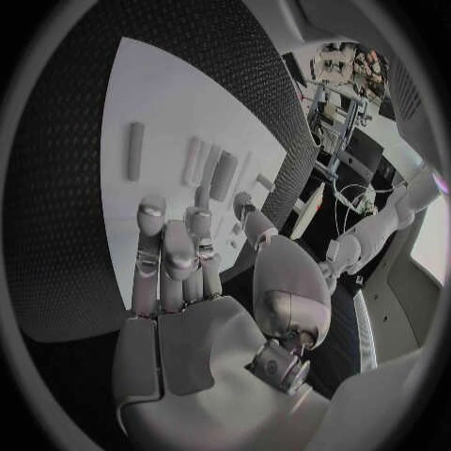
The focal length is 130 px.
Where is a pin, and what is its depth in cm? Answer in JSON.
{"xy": [135, 151], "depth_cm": 10.2}
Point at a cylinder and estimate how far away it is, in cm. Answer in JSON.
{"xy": [225, 175], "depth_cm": 17.8}
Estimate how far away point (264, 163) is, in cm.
26.7
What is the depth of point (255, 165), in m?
0.247
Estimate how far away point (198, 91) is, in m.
0.118
